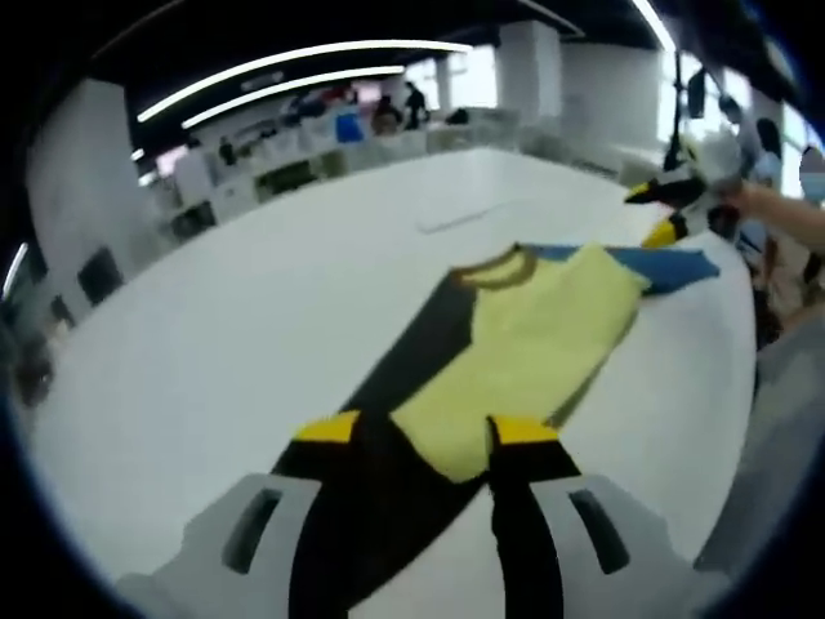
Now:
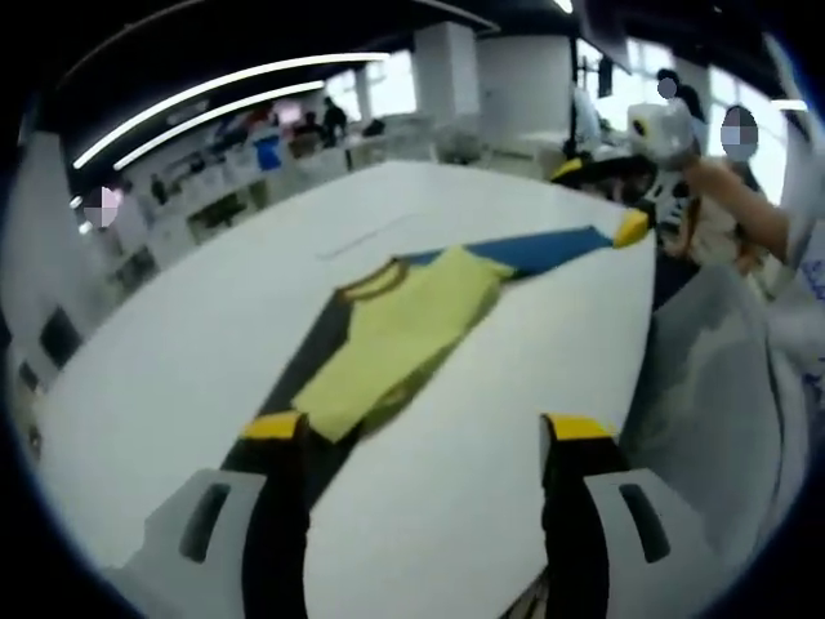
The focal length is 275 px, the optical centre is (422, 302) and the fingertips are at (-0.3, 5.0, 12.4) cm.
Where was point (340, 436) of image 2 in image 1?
[467, 478]
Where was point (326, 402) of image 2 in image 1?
[446, 424]
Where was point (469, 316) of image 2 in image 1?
[615, 331]
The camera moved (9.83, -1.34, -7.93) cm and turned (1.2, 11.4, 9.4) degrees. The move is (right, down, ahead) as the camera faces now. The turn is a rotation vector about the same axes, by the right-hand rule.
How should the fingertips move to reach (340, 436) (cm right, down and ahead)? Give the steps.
Same point in image 1: (467, 478)
Lens distortion: too large to triangulate
Estimated depth ≈ 23.4 cm
Right of the camera ≈ -7.9 cm
Down from the camera ≈ 12.9 cm
From the fingertips = (right, down, depth) − fingertips = (-7.9, 12.9, 23.4) − (-0.3, 5.0, 12.4) = (-7.6, 7.9, 11.0) cm
Between the fingers? no
